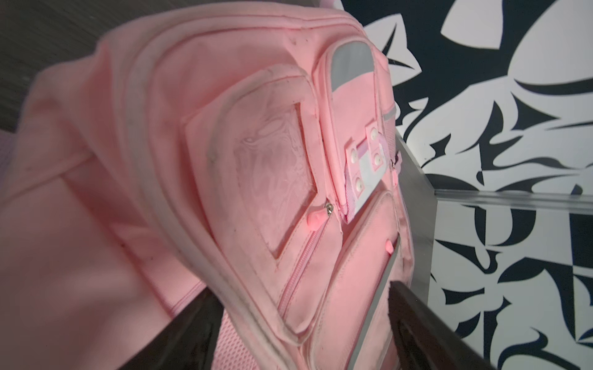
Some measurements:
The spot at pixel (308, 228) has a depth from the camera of 16 cm.
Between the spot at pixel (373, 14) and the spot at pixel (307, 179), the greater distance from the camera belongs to the spot at pixel (373, 14).
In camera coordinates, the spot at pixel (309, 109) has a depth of 16 cm.
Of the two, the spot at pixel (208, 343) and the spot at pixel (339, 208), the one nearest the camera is the spot at pixel (208, 343).
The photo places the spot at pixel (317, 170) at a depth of 17 cm.
